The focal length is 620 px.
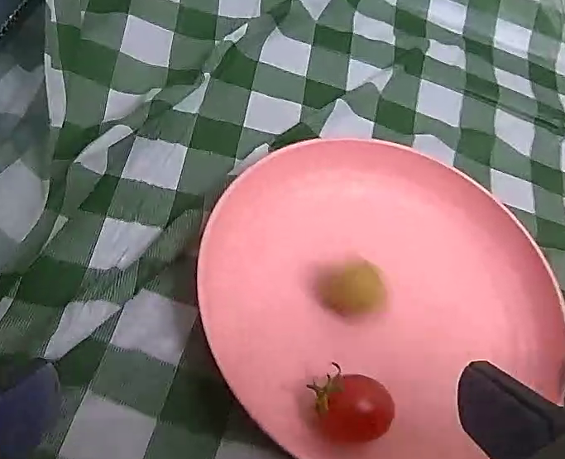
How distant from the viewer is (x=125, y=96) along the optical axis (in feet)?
1.14

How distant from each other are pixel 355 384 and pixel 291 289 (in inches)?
2.51

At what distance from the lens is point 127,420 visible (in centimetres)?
24.7

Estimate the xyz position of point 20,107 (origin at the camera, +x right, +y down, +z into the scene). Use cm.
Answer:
(-13.5, -6.2, 29.2)

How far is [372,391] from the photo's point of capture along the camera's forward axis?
257 millimetres

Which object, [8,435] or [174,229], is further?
[174,229]

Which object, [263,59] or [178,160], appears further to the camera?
[263,59]

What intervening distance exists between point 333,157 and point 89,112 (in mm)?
138

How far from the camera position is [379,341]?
0.987 feet

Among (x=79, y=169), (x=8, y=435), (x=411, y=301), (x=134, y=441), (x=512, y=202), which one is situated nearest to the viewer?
(x=8, y=435)

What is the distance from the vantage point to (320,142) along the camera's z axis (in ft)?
1.10

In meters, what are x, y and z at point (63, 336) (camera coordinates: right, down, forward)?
(-0.094, 0.047, 0.252)

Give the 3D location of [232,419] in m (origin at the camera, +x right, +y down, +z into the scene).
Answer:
(-0.021, 0.083, 0.260)

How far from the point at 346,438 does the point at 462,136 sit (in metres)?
0.24

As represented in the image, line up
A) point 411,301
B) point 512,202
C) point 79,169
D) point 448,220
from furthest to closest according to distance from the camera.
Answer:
point 512,202, point 448,220, point 411,301, point 79,169

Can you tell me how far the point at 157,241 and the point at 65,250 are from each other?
0.151 ft

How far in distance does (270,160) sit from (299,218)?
0.03m

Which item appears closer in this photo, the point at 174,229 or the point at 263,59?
the point at 174,229

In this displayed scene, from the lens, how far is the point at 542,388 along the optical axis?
29.0cm

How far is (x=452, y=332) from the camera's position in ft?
1.03

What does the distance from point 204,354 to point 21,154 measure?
127 mm

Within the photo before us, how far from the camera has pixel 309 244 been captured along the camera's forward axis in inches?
12.60

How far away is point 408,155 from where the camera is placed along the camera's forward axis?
352 millimetres
